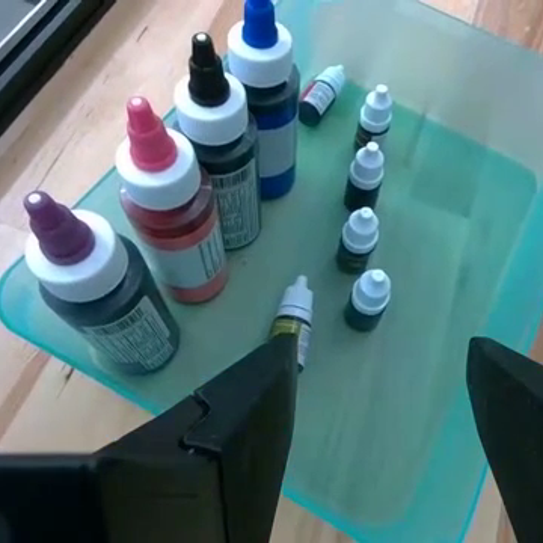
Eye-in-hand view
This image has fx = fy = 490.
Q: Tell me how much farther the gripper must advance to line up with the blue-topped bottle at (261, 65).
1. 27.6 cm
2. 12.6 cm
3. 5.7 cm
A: 2.
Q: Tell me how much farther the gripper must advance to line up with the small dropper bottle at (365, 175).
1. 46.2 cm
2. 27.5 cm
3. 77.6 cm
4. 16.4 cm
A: 4.
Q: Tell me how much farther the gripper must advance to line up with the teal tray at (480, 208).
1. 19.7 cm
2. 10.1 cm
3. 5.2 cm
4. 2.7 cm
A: 1.
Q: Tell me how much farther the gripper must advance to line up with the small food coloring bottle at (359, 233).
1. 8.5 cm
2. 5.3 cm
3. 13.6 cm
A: 3.
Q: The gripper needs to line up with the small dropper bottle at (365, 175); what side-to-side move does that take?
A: Left by 0.1 cm.
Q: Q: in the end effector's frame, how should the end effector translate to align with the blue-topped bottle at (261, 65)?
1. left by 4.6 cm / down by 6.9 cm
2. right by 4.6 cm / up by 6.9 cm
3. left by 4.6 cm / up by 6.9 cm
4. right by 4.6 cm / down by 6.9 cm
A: 3.
